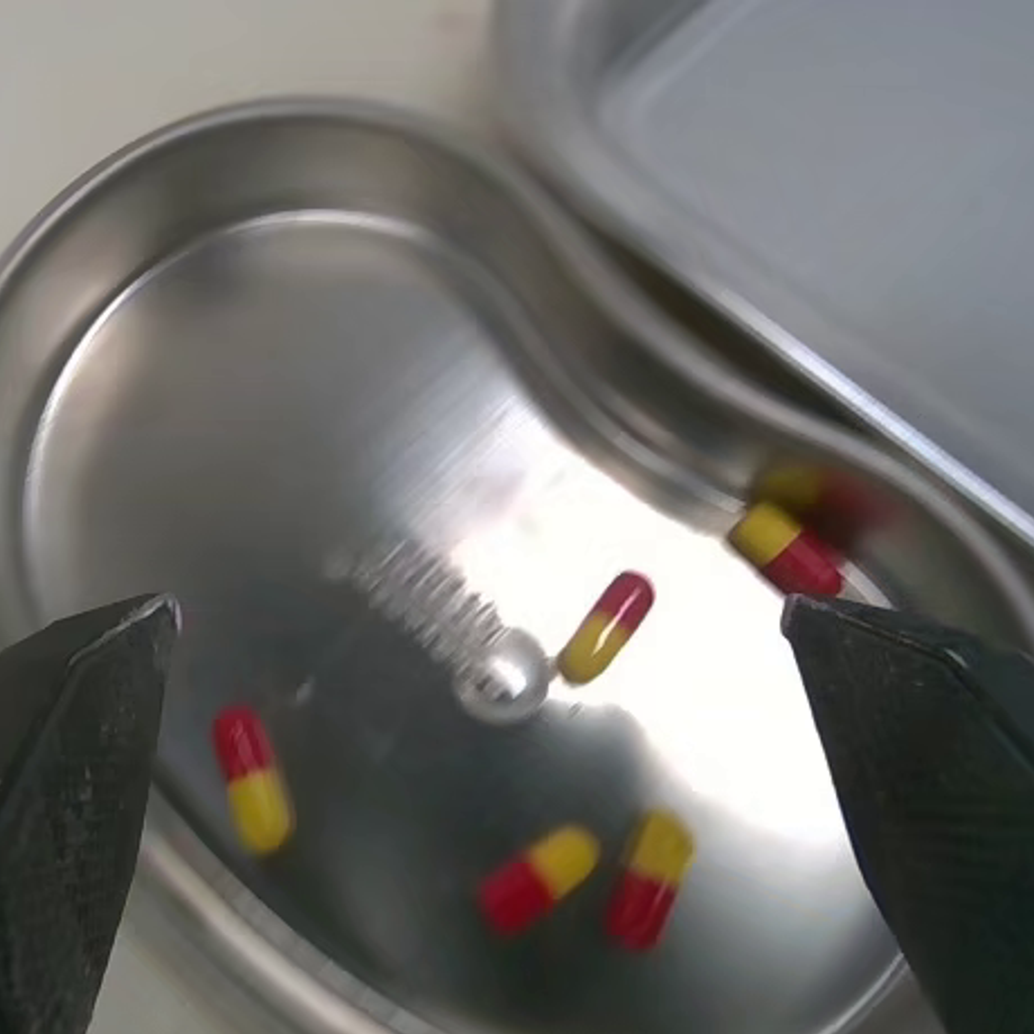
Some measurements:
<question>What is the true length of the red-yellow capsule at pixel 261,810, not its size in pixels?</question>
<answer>23 millimeters</answer>
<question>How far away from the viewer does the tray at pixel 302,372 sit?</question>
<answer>169 millimeters</answer>
